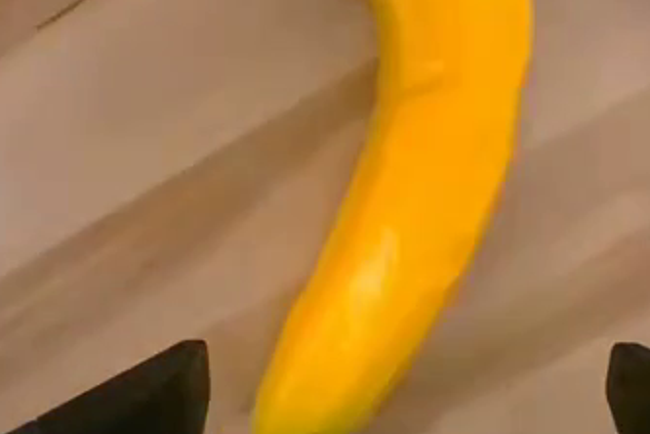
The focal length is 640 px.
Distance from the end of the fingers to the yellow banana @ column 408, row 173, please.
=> Looks like 1.9 in.
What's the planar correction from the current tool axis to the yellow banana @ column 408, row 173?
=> Go 0.1 in right and 1.0 in up.
